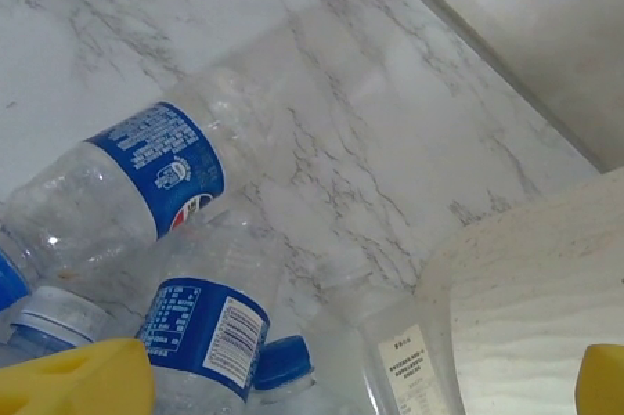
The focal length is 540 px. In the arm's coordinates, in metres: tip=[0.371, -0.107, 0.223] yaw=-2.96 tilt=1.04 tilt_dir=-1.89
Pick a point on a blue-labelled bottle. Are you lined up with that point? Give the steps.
Blue-labelled bottle: at (132, 181)
Spot straight below the gripper: (82, 381)
Error right in the image ≈ -0.006 m, after correcting for the viewing angle (in raw pixels, the point is right of the landing spot)
Error up in the image ≈ 0.081 m
Image right, in the arm's axes = (cos(yaw), sin(yaw)) = (cos(-2.96), sin(-2.96)) = (-0.984, -0.181)
Image up, in the arm's axes = (-sin(yaw), cos(yaw)) = (0.181, -0.984)
Move = error right × image right + error up × image up = -0.006 × (-0.984, -0.181) + 0.081 × (0.181, -0.984) = (0.021, -0.079) m
New position = tip + move = (0.371, -0.107) + (0.021, -0.079) = (0.392, -0.186) m
Length of the move = √(0.021² + (-0.079)²) = 0.082 m
Lined up (within 0.02 m)? 0.082 ≥ 0.02, so no
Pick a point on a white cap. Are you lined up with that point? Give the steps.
White cap: at (54, 313)
Spot straight below the gripper: (82, 381)
Error right in the image ≈ -0.024 m
Error up in the image ≈ 0.026 m
Image right, in the arm's axes = (cos(yaw), sin(yaw)) = (cos(-2.96), sin(-2.96)) = (-0.984, -0.181)
Image up, in the arm's axes = (-sin(yaw), cos(yaw)) = (0.181, -0.984)
Move = error right × image right + error up × image up = -0.024 × (-0.984, -0.181) + 0.026 × (0.181, -0.984) = (0.028, -0.021) m
New position = tip + move = (0.371, -0.107) + (0.028, -0.021) = (0.399, -0.128) m
Length of the move = √(0.028² + (-0.021)²) = 0.035 m
Lined up (within 0.02 m)? 0.035 ≥ 0.02, so no
